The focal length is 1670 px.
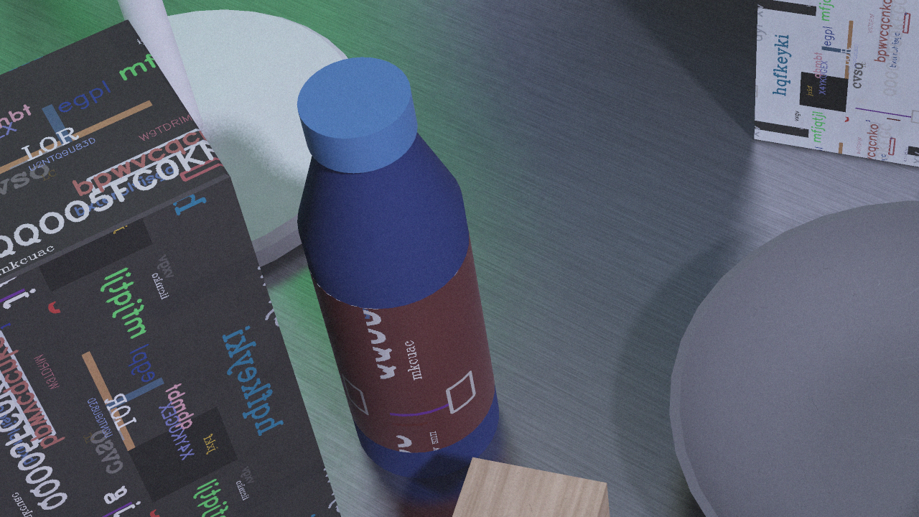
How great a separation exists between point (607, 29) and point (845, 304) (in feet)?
0.557

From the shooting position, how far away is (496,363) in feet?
1.826

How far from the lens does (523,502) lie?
0.474 meters

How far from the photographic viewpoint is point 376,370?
1.600 ft

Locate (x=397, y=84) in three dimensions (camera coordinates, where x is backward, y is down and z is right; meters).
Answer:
(-0.435, -0.045, -0.016)

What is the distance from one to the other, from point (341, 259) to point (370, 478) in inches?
4.19

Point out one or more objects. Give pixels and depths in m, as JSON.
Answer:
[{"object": "bottle", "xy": [394, 273], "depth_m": 0.453}]

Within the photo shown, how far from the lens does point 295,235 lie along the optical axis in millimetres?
592

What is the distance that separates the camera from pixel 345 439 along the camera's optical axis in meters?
0.544

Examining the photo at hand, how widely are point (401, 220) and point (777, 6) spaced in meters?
0.179

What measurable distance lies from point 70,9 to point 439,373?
0.297 meters

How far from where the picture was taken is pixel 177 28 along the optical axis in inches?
26.14

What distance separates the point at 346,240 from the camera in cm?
44.9

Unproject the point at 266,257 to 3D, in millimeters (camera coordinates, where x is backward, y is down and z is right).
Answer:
(-590, 0, -69)

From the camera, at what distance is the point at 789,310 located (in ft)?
1.756

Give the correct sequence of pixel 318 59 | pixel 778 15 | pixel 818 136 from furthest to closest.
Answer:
1. pixel 318 59
2. pixel 818 136
3. pixel 778 15

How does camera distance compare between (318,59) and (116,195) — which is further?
(318,59)

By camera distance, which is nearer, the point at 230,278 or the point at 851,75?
the point at 230,278
